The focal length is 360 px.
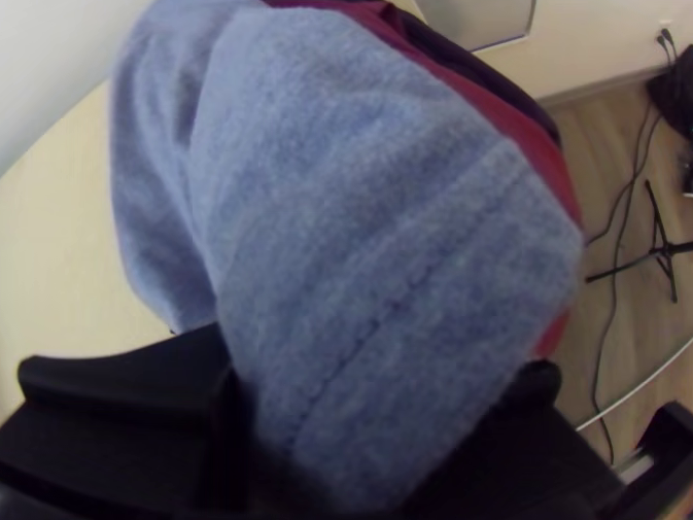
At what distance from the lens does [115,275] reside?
0.955 feet

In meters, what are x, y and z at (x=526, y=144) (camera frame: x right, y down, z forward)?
(0.097, -0.057, 0.162)

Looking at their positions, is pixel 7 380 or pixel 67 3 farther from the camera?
pixel 7 380

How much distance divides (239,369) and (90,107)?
17.53 inches

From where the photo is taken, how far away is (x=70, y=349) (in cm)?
31.3

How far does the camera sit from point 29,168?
367 mm

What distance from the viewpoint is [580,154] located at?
3.128 feet

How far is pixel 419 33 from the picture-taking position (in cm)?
19.3

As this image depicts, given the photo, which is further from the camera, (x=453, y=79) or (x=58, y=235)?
(x=58, y=235)

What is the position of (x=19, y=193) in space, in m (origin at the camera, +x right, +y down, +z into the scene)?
(-0.514, -0.093, 0.374)

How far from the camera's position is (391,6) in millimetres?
173

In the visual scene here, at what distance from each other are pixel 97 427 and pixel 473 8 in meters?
0.68

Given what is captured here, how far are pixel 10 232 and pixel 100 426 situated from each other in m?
0.61

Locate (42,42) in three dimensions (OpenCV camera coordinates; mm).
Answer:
(-377, -270, 256)

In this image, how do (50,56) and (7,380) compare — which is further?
(7,380)

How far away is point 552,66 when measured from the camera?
26.42 inches

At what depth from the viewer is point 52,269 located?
12.95 inches

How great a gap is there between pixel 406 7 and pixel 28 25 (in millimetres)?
436

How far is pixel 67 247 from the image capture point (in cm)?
31.9

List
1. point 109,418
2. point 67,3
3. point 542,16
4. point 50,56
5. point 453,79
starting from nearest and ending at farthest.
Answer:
point 109,418 → point 453,79 → point 67,3 → point 50,56 → point 542,16

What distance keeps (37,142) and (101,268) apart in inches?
11.69

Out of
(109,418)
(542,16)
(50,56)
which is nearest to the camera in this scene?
(109,418)
